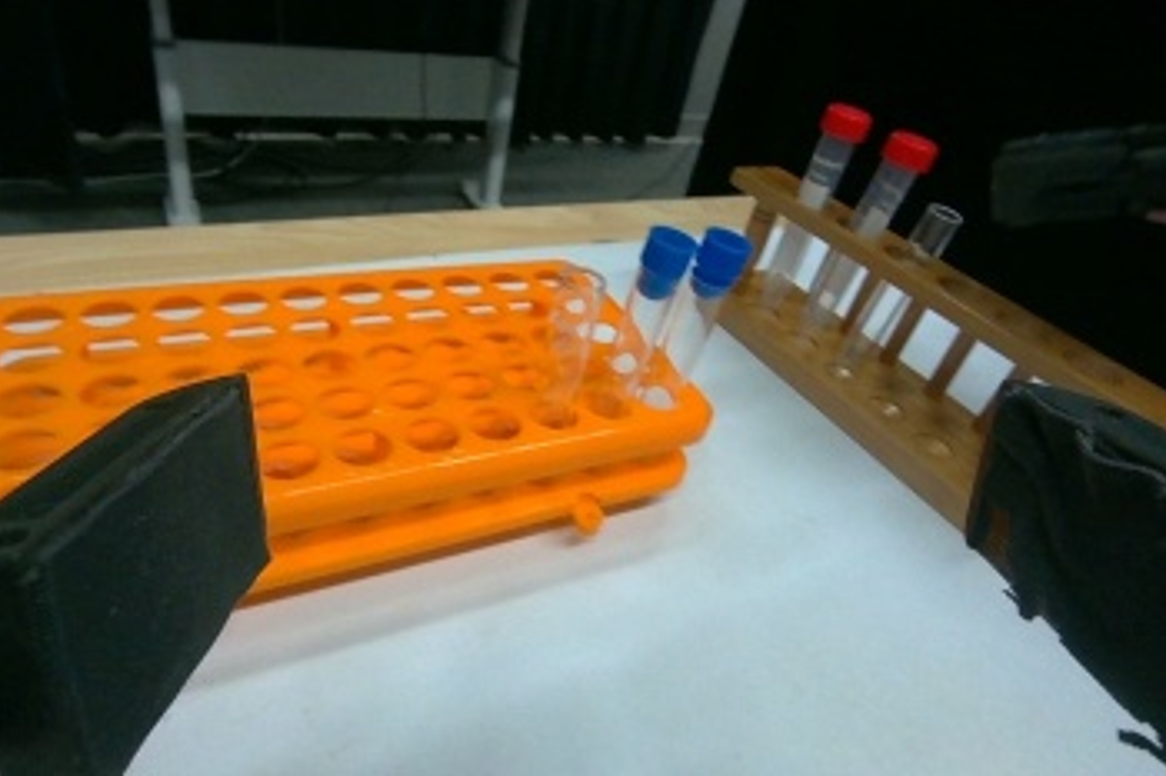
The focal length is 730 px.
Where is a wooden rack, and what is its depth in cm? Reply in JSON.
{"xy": [887, 401], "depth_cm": 36.8}
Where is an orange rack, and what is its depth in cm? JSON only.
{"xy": [421, 457], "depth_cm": 22.6}
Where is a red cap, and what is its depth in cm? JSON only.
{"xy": [911, 151], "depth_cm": 32.6}
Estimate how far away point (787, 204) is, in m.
0.374
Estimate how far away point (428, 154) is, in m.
2.206
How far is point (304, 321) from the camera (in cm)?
27.5
